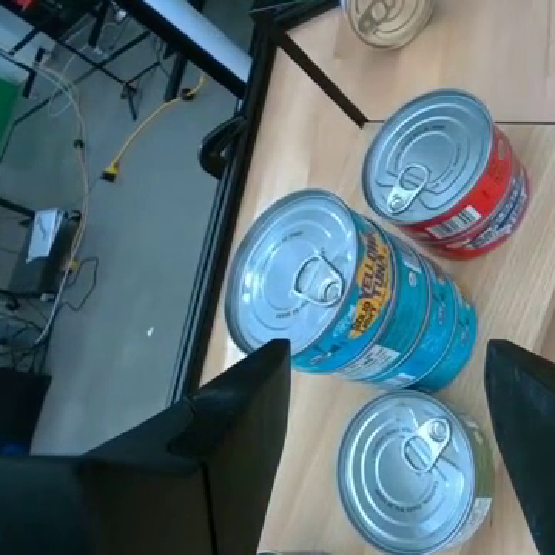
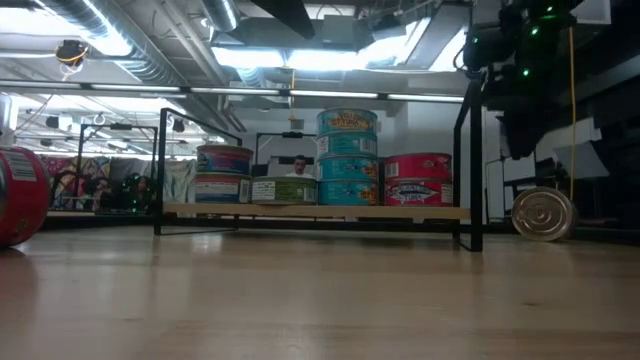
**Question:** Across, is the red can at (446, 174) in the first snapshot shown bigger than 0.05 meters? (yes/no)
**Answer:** Yes

